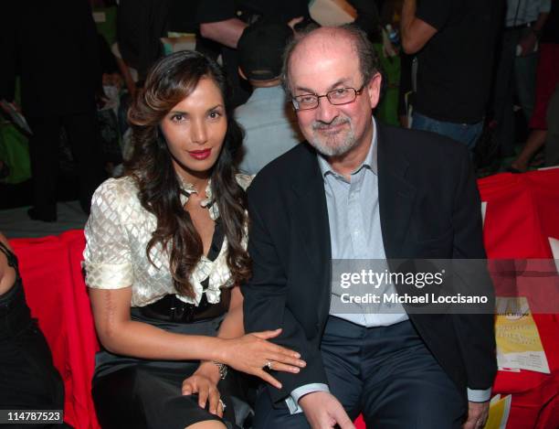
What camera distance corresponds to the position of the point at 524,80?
5289mm

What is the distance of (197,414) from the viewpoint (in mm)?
1589

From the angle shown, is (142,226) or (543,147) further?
(543,147)

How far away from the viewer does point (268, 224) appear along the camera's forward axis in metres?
1.81

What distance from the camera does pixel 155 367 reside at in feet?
5.99

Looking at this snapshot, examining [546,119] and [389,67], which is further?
[389,67]

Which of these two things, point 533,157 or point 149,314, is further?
point 533,157

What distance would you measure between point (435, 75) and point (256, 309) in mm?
1787

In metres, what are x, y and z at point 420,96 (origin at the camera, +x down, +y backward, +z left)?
(-0.63, -3.12, -0.76)

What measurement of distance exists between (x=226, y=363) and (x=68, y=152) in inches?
163

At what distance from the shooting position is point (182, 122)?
1814 mm

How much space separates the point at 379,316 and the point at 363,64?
2.55ft

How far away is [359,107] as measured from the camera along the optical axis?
171 centimetres

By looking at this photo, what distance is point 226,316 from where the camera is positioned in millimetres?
1944

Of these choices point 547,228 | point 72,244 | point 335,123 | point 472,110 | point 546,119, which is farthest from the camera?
point 546,119

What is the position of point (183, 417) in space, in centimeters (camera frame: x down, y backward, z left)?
(55, -158, 26)

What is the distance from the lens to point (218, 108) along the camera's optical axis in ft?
6.07

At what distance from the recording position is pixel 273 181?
6.07ft

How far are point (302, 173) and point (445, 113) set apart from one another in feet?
4.90

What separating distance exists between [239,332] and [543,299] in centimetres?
124

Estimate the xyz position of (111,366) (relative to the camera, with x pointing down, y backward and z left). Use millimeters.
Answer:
(486, -1858, 537)

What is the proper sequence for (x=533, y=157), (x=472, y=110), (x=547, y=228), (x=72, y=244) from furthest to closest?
(x=533, y=157)
(x=472, y=110)
(x=547, y=228)
(x=72, y=244)

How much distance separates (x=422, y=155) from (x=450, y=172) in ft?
0.34
